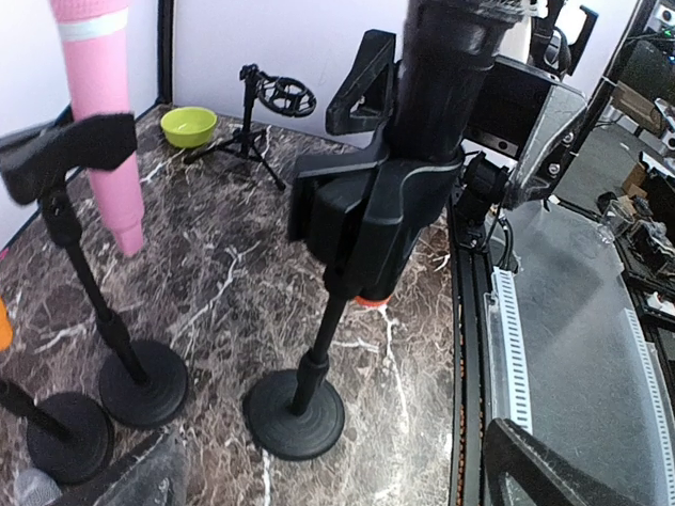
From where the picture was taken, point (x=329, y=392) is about 39.8cm away.
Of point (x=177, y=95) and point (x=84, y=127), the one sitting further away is point (x=177, y=95).
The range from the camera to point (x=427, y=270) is 58.3cm.
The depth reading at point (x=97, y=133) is 15.4cm.
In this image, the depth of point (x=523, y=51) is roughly 21.9cm.
